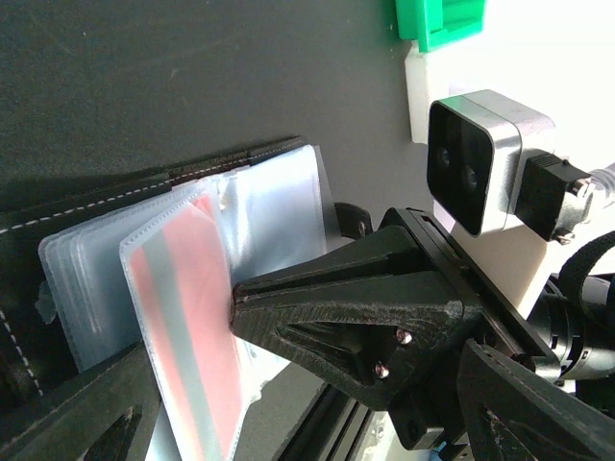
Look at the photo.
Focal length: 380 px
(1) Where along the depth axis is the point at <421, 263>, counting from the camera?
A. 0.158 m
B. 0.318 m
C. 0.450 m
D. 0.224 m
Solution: A
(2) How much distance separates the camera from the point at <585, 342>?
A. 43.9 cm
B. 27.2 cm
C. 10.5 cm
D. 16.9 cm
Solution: D
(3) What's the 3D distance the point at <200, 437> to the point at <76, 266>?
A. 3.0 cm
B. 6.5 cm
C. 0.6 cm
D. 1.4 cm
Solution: B
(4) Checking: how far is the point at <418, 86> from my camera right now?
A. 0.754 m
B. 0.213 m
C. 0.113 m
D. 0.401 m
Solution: D
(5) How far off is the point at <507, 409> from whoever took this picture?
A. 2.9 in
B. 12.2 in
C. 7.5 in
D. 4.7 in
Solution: A
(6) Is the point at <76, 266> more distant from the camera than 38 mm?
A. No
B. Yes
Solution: B
